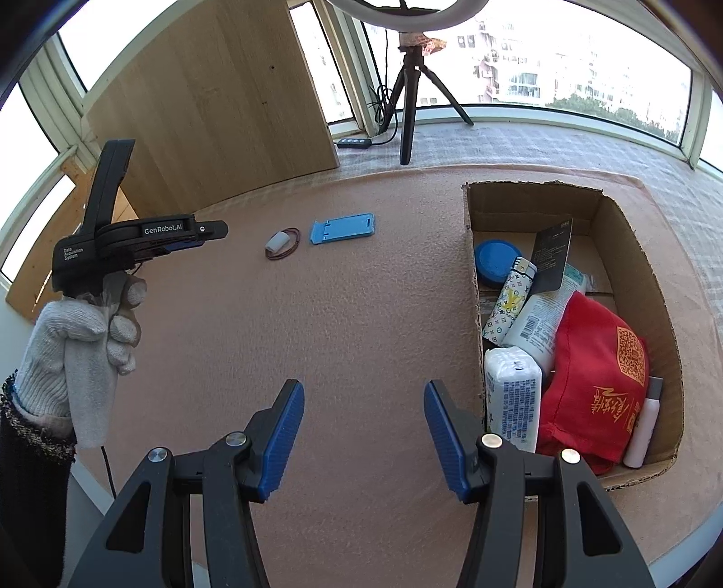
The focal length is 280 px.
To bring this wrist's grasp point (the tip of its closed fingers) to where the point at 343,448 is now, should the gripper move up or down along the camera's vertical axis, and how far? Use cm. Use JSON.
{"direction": "down", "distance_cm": 7.2}

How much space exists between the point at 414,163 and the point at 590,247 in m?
0.275

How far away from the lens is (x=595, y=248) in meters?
0.219

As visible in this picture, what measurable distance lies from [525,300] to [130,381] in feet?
1.725

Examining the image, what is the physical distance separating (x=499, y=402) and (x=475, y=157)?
37.9 centimetres

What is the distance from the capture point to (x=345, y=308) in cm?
27.2

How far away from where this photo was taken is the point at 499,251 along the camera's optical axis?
22.9 cm

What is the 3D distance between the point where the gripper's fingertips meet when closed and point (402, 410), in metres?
0.095

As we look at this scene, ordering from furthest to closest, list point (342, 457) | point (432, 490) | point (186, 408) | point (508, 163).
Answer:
point (508, 163), point (186, 408), point (342, 457), point (432, 490)

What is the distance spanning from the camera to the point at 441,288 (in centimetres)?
25.5

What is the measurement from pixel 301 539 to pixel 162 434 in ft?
0.709

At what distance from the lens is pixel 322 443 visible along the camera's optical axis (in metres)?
0.212

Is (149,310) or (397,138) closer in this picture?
(149,310)

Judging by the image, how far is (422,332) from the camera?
9.40 inches

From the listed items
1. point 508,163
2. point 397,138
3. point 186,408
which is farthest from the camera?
point 397,138

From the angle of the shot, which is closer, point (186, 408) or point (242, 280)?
point (186, 408)

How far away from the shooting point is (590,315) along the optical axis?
0.482 feet

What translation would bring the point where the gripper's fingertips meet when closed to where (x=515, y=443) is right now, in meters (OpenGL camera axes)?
(0.078, -0.030, 0.012)

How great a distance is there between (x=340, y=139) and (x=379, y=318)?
0.406 meters

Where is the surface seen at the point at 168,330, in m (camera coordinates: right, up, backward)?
(-0.283, -0.024, -0.335)

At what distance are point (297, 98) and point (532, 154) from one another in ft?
1.246

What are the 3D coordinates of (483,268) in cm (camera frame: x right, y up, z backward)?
(10.6, 4.0, -22.7)

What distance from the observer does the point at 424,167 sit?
13.94 inches

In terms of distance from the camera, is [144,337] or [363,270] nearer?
[363,270]

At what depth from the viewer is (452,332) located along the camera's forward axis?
232 millimetres

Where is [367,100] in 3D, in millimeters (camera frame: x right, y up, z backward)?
(8, 374, -384)

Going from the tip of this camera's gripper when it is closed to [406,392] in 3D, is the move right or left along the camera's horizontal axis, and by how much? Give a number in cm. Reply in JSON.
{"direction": "right", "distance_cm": 3.4}
